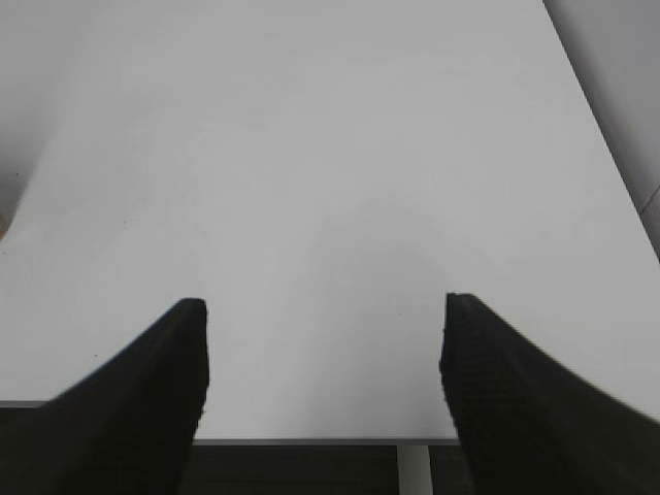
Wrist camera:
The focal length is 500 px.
### Which is the more distant of point (599, 70) and point (355, 143)?
Point (599, 70) is farther.

### Camera distance of point (260, 139)?
The camera is 49.0 cm from point (260, 139).

### Say how far point (286, 81) is from point (599, 70).
About 34.3 cm, straight-line.

